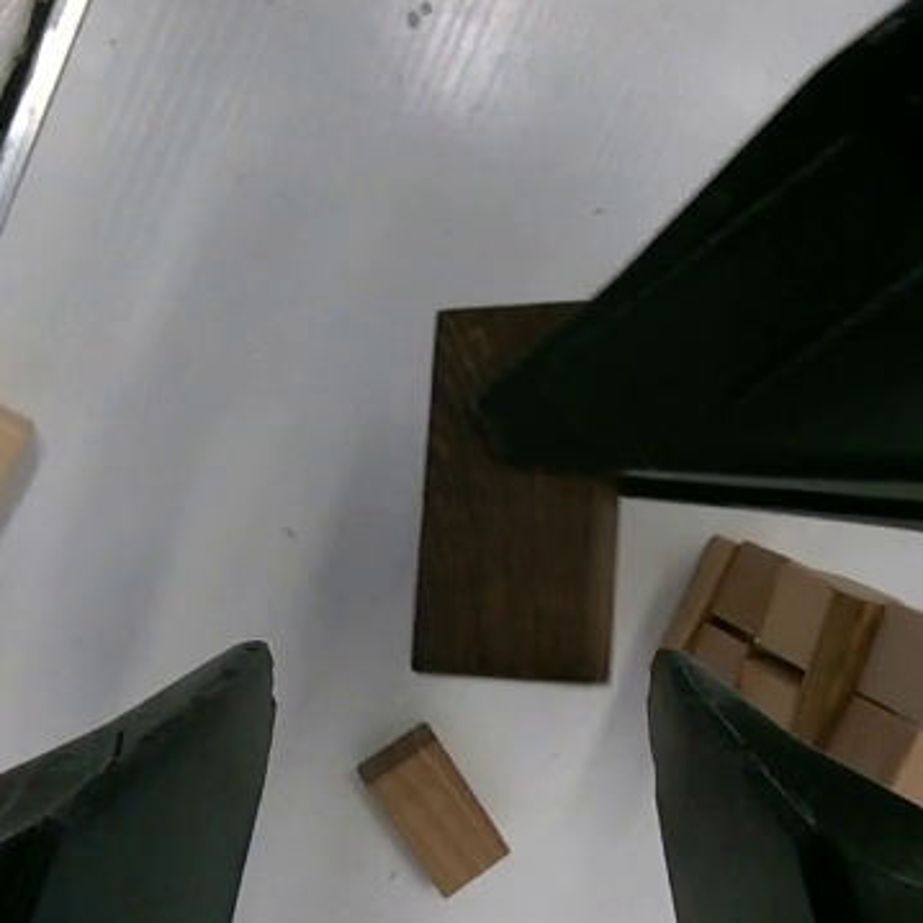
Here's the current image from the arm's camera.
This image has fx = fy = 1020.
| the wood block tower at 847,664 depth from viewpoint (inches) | 12 |
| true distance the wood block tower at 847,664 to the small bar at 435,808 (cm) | 15 |
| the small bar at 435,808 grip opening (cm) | 3 |
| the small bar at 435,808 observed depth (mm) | 358 |
